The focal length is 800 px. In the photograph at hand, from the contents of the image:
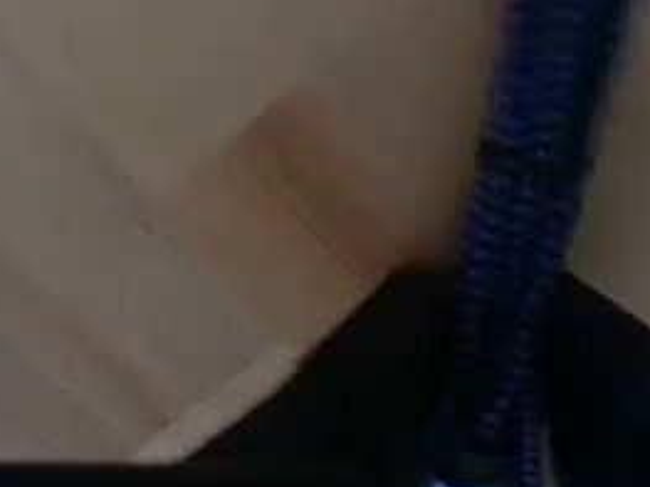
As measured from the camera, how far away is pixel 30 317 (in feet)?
0.346

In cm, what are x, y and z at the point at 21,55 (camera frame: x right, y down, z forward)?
(-3.3, -2.1, 9.1)

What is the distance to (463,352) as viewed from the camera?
0.310 ft

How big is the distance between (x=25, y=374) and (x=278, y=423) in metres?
0.055

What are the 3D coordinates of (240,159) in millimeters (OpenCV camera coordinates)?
(-10, -10, 95)

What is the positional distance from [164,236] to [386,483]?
0.156 ft

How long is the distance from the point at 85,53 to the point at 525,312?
58 millimetres

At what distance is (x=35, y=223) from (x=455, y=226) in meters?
0.050

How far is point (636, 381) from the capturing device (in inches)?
2.81

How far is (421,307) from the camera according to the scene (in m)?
0.091

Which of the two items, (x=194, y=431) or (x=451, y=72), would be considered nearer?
(x=451, y=72)

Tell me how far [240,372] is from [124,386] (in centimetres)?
1.5

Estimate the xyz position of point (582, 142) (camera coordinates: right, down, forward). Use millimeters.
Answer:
(28, -11, 85)

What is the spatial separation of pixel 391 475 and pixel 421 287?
34 mm

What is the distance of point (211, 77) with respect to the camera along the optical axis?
9.1 cm

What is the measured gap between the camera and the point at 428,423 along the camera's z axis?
9.1 centimetres

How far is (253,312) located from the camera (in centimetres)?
10.3

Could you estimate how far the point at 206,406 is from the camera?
0.359ft

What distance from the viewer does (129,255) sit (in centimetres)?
10.1
